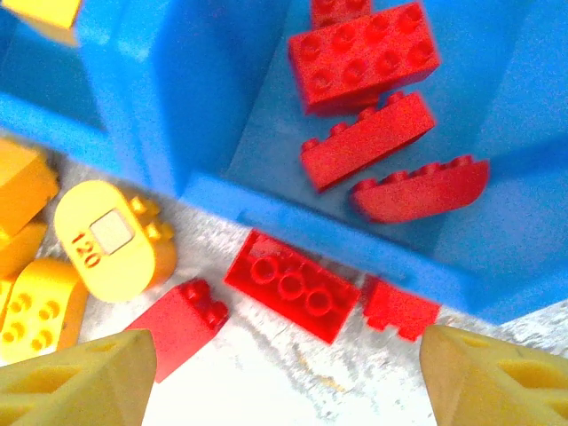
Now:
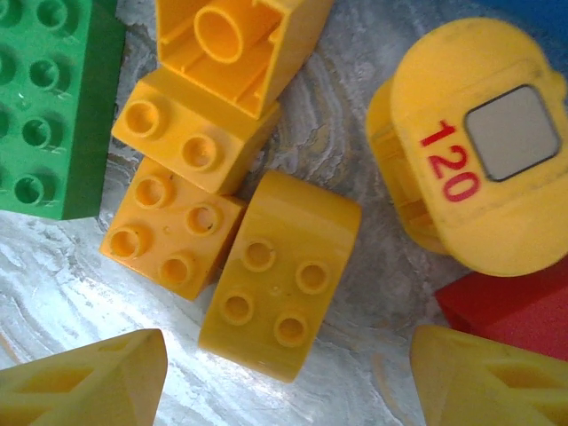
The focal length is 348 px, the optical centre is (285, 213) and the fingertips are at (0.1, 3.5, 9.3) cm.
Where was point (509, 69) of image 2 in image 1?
[105, 202]
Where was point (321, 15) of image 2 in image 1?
[39, 179]
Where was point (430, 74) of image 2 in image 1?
[71, 210]
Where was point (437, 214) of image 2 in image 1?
[84, 275]
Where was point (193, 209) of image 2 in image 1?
out of view
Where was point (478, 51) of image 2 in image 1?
[91, 196]
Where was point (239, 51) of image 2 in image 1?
out of view
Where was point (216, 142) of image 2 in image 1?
out of view
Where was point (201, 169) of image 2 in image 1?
out of view
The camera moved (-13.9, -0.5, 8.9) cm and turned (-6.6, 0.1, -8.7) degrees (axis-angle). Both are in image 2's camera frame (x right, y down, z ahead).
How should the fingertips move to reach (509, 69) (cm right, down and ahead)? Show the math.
In image 1: (105, 202)
Lens distortion: small
With the camera's turn undone = (105, 202) rotated by (6.6, -0.1, 8.7) degrees = (108, 134)
Shift in x = 108 - 509 = -401 px
Pixels from centre = 108 - 285 = -177 px
Depth = (focal length * move right - pixels from centre * move ahead) / shift = (348 * (-13.9) - (-177) * 8.9) / (-401) = (-4837.2 - (-1575.3)) / (-401) = -3261.9 / (-401) = 8.1 cm
Right of the camera = (x - centre x) * depth / focal length = (509 - 285) * 8.1 / 348 = 5.2 cm
Down from the camera = (y - centre y) * depth / focal length = (69 - 213) * 8.1 / 348 = -3.4 cm
Offset = (right, down, depth) - fingertips = (5.2, -3.4, 8.1) - (0.1, 3.5, 9.3) = (5.1, -6.9, -1.2) cm
Would closing now pinch that exact spot? no
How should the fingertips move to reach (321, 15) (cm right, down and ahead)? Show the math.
In image 1: (39, 179)
Lens distortion: small
With the camera's turn undone = (39, 179) rotated by (6.6, -0.1, 8.7) degrees = (43, 100)
Shift in x = 43 - 321 = -278 px
Pixels from centre = 43 - 285 = -242 px
Depth = (focal length * move right - pixels from centre * move ahead) / shift = (348 * (-13.9) - (-242) * 8.9) / (-278) = (-4837.2 - (-2153.8)) / (-278) = -2683.4 / (-278) = 9.7 cm
Right of the camera = (x - centre x) * depth / focal length = (321 - 285) * 9.7 / 348 = 1.0 cm
Down from the camera = (y - centre y) * depth / focal length = (15 - 213) * 9.7 / 348 = -5.5 cm
Offset = (right, down, depth) - fingertips = (1.0, -5.5, 9.7) - (0.1, 3.5, 9.3) = (0.9, -9.0, 0.4) cm
Would closing now pinch that exact spot? no
